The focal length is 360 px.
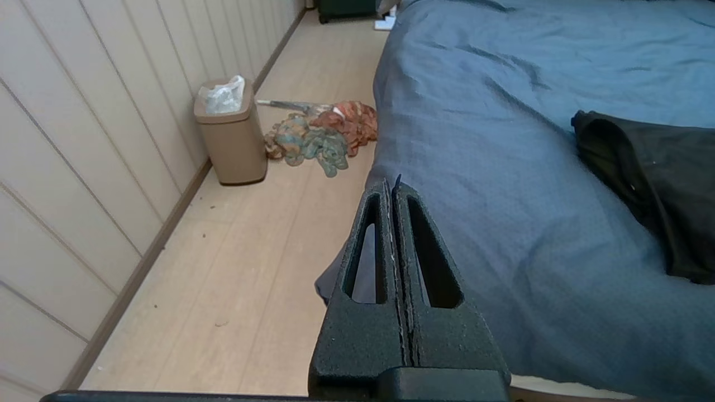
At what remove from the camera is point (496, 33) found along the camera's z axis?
0.763 m

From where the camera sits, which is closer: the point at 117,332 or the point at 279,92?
the point at 117,332

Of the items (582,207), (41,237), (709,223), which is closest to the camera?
(709,223)

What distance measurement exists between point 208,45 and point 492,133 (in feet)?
3.357

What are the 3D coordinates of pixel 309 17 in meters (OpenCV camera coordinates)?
(-0.265, -1.067, 2.026)

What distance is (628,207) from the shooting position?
0.440 metres

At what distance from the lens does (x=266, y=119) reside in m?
1.430

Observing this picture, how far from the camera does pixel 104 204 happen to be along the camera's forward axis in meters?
0.858

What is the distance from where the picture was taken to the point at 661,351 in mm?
397

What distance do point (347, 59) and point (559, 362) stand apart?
62.54 inches

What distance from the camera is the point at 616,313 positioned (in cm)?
39.5

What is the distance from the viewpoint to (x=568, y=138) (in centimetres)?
52.0

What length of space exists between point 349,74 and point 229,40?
1.753 ft

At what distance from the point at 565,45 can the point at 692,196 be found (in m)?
0.481

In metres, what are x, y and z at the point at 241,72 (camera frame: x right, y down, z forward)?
(-0.451, -0.527, 1.406)

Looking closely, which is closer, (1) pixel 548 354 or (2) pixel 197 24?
(1) pixel 548 354

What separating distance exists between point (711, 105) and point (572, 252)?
1.462 ft

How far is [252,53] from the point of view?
1.483m

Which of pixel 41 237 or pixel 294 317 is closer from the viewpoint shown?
pixel 41 237

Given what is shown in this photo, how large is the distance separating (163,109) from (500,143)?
0.908 meters

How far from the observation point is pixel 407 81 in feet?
2.081

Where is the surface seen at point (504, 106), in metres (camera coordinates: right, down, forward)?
(0.235, -0.161, 0.575)

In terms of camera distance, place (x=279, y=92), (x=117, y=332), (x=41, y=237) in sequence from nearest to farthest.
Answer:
(x=41, y=237)
(x=117, y=332)
(x=279, y=92)
